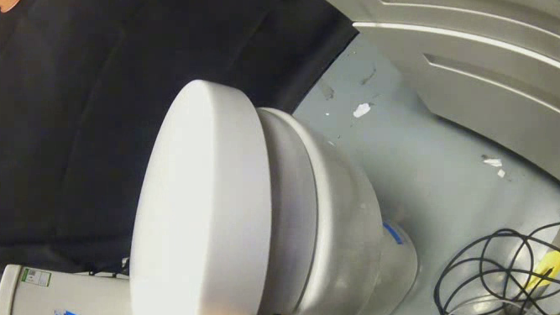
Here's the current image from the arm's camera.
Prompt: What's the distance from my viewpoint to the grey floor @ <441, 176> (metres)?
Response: 0.520 m.

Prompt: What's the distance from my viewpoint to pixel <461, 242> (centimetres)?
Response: 41.4 cm.

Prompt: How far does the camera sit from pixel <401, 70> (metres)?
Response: 0.416 m.

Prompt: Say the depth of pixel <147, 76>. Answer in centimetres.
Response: 76.1 cm.

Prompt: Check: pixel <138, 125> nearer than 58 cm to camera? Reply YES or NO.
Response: NO.

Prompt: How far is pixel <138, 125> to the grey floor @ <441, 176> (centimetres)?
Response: 87.9 cm.

